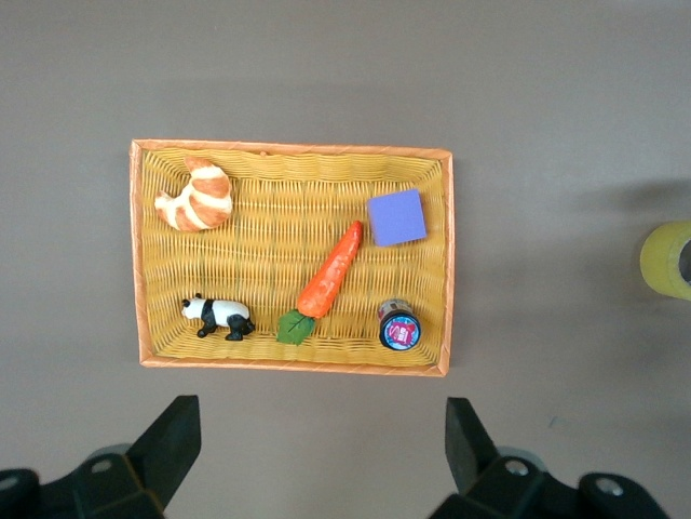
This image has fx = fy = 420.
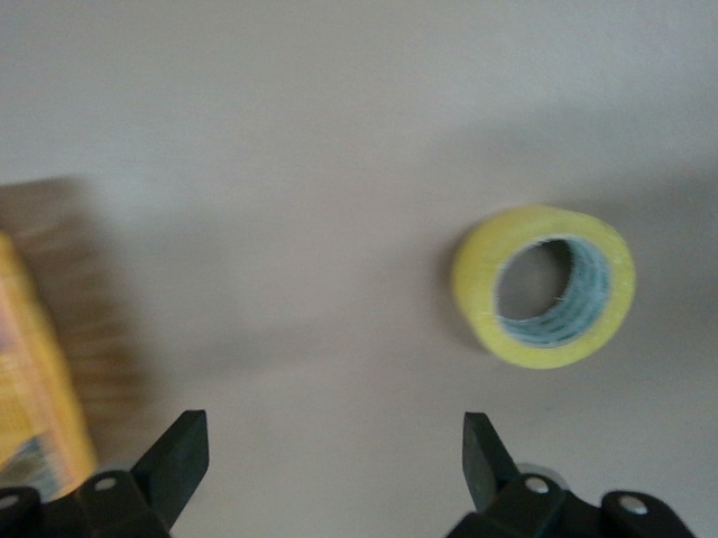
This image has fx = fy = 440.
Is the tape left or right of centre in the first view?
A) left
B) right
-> B
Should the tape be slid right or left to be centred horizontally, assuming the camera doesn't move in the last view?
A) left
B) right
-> A
